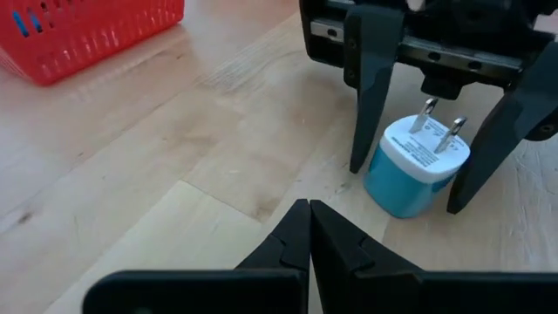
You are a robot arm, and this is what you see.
[INFO] camera range to the spot at pixel (x=186, y=34): 23 cm
[INFO] the spot at pixel (x=227, y=238) distance from viewpoint: 11 cm
[INFO] camera depth of the spot at pixel (x=513, y=119): 12 cm
[INFO] relative depth the spot at pixel (x=342, y=194) wrt the spot at pixel (x=386, y=137): 2 cm
[INFO] the spot at pixel (x=186, y=114) range from camera: 16 cm
